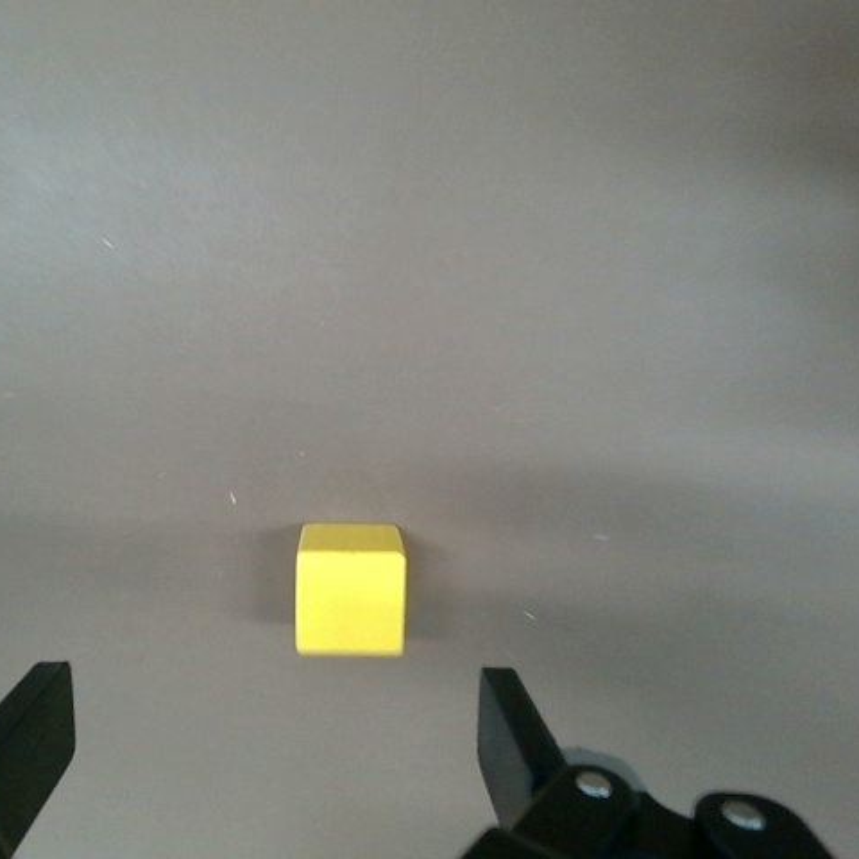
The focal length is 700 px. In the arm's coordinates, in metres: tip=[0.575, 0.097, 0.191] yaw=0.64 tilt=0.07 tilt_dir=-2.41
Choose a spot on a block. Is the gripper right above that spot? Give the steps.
Block: at (349, 564)
Where the gripper would land: (330, 502)
Offset right in the image ≈ 0.011 m
Offset up in the image ≈ -0.017 m
Image right, in the arm's axes = (cos(yaw), sin(yaw)) = (cos(0.64), sin(0.64)) = (0.802, 0.597)
Image up, in the arm's axes = (-sin(yaw), cos(yaw)) = (-0.597, 0.802)
Move = offset right * image right + offset up * image up = 0.011 * (0.802, 0.597) + (-0.017) * (-0.597, 0.802) = (0.019, -0.007) m
Target = tip + move = (0.575, 0.097) + (0.019, -0.007) = (0.594, 0.090) m
Length of the move = sqrt(0.019^2 + (-0.007)^2) = 0.02025 m
Lined up (within 0.02 m)? 0.02025 >= 0.02, so no
